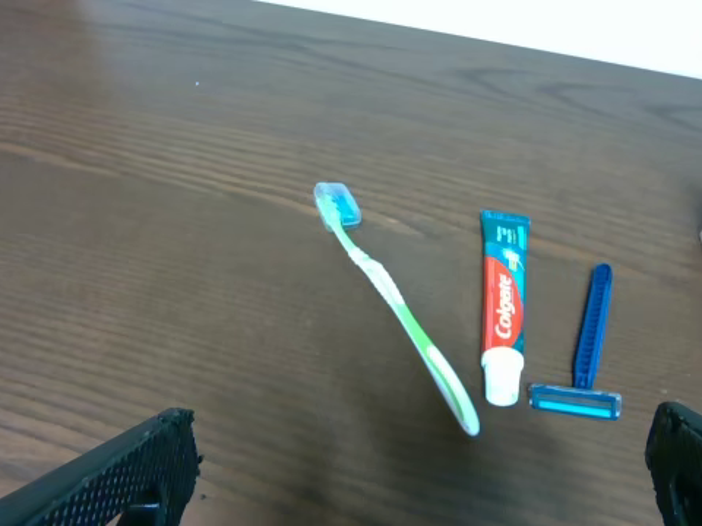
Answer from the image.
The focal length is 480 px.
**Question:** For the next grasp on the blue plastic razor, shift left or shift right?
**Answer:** right

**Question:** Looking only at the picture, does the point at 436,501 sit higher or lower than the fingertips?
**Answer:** lower

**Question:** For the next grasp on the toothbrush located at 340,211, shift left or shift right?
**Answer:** left

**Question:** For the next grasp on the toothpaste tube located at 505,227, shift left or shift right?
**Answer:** right

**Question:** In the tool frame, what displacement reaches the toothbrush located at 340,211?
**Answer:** 4.8 cm left / 3.6 cm down / 22.9 cm forward

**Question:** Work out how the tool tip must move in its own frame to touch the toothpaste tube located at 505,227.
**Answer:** 6.2 cm right / 4.6 cm down / 22.6 cm forward

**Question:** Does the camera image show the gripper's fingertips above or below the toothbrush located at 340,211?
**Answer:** below

